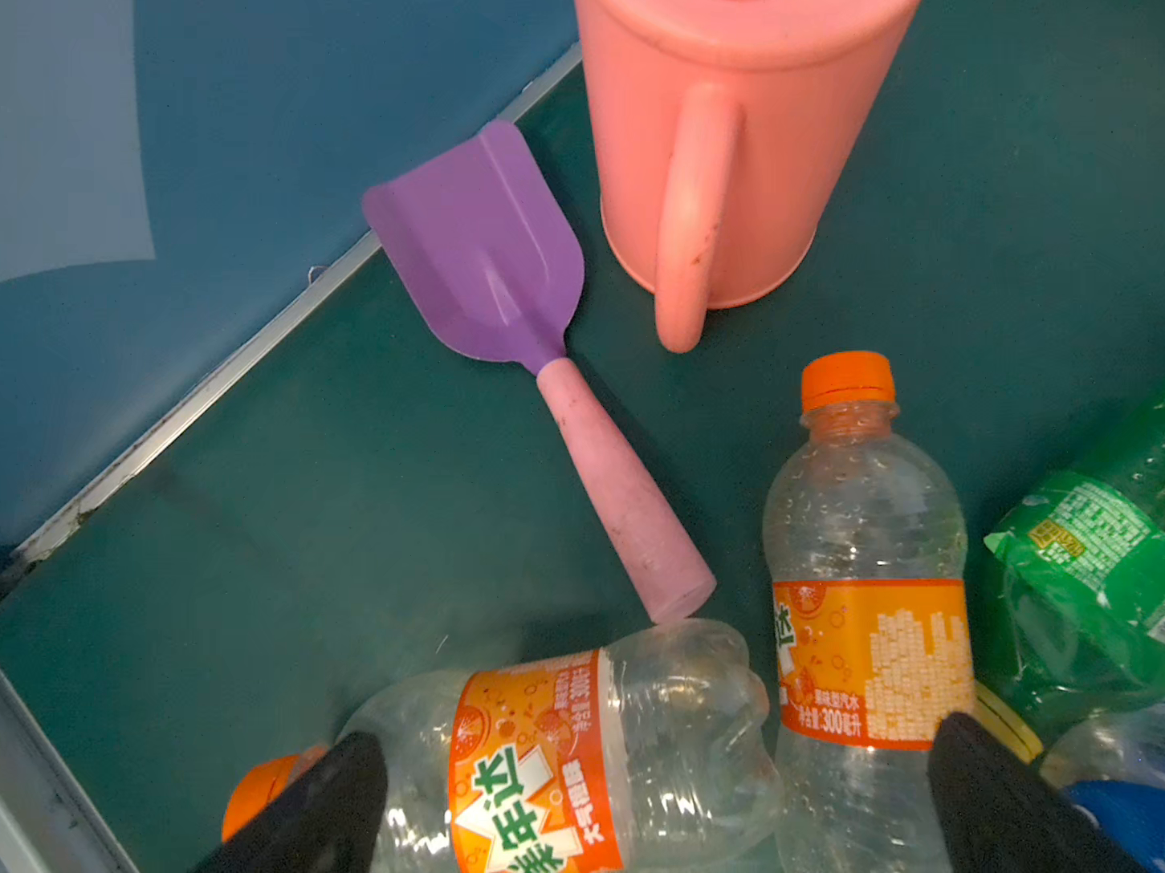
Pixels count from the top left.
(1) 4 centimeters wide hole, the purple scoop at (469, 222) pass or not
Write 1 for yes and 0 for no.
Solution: 0
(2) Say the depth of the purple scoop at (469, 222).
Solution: Estimated at 23 centimeters.
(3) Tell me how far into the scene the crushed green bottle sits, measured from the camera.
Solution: 18 centimeters from the camera.
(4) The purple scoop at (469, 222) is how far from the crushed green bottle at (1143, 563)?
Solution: Roughly 27 centimeters.
